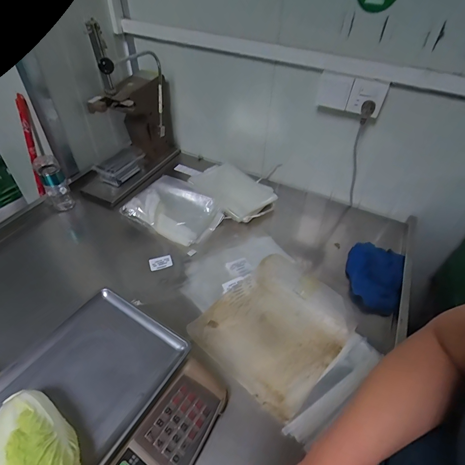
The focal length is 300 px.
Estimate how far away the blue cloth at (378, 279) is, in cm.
78.4
